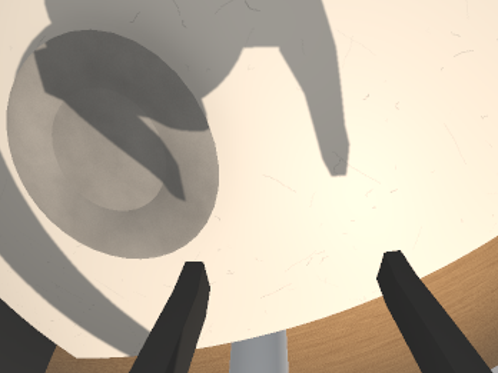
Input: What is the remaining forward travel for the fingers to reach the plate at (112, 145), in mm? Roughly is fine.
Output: 49
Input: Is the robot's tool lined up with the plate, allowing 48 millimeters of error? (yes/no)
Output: No
